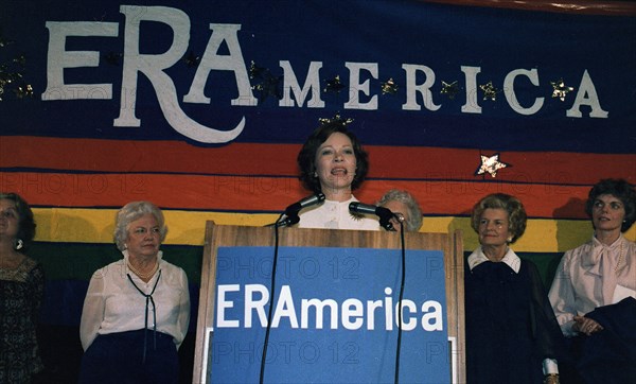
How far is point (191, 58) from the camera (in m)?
3.945
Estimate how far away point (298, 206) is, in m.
1.952
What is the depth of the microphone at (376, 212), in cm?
196.8
